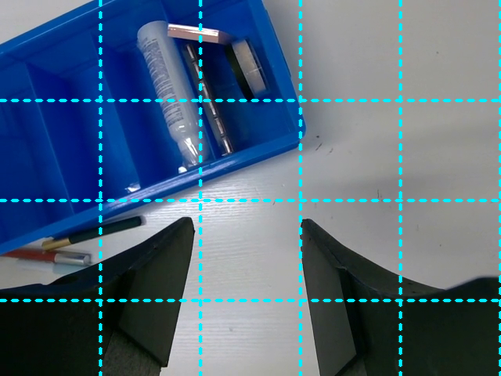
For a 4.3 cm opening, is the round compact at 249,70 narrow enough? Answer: Yes.
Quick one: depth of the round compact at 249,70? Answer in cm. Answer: 29.8
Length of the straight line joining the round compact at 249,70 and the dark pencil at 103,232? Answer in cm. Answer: 25.9
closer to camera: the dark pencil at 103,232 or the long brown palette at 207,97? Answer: long brown palette
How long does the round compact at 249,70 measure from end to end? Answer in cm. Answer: 5.7
